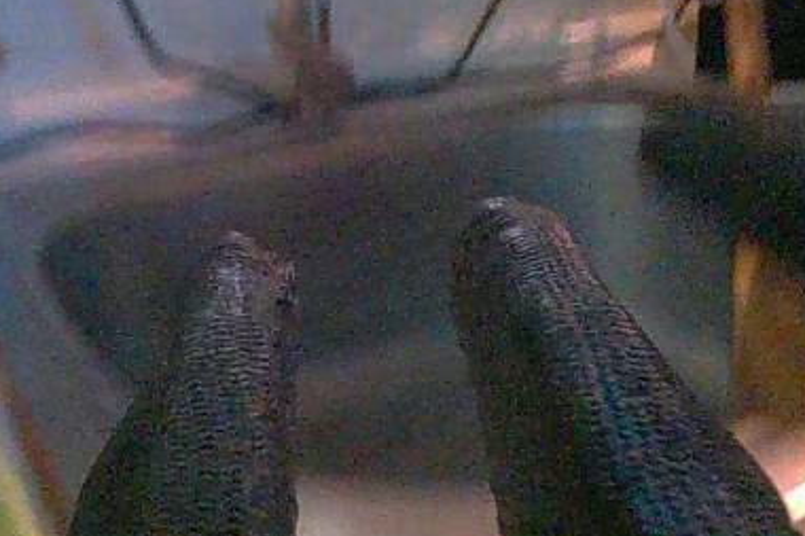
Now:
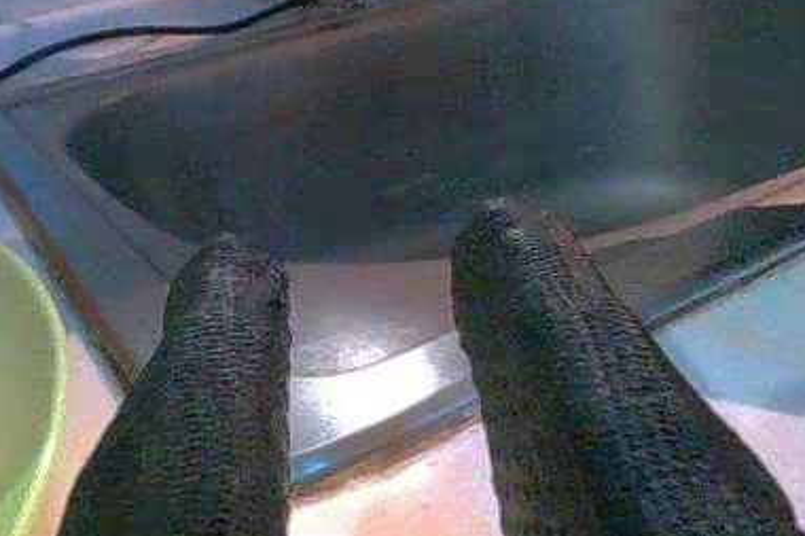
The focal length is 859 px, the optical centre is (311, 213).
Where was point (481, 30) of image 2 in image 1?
[456, 156]
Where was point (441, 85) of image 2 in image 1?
[414, 207]
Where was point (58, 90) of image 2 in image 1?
[33, 192]
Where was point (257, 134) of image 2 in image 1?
hidden
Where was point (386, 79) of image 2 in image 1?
[360, 198]
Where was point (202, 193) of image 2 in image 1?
[169, 306]
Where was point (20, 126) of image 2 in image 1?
out of view
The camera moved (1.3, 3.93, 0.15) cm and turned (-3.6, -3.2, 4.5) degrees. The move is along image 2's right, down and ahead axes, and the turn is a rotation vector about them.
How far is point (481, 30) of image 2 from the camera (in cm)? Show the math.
In image 1: (456, 156)
Lens distortion: small
Corrected for the turn = (456, 156) rotated by (3.6, 3.2, -4.5) degrees = (500, 87)
Disparity in y = 87 − 30 = 57 px
Pixels from centre = 87 − 213 = -126 px
Depth = (focal length × move down − pixels from centre × move ahead) / disparity = (859 × 3.93 − (-126) × 0.15) / 57 = (3375.87 − (-18.9)) / 57 = 3394.77 / 57 = 59.6 cm
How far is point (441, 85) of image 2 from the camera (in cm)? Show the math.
In image 1: (414, 207)
Lens distortion: small
Corrected for the turn = (414, 207) rotated by (3.6, 3.2, -4.5) degrees = (460, 143)
Disparity in y = 143 − 85 = 58 px
Pixels from centre = 143 − 213 = -70 px
Depth = (focal length × move down − pixels from centre × move ahead) / disparity = (859 × 3.93 − (-70) × 0.15) / 58 = (3375.87 − (-10.5)) / 58 = 3386.37 / 58 = 58.4 cm
